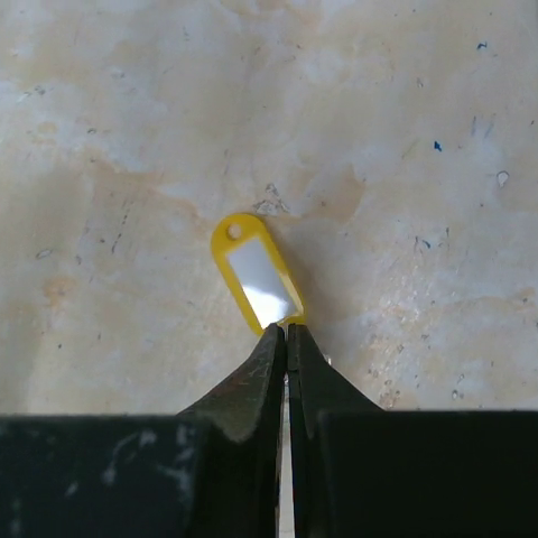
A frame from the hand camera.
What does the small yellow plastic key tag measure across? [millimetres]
Probably around 22 mm.

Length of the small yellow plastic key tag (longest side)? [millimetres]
That's around 42 mm.

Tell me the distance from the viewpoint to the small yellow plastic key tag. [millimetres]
That's 156 mm.

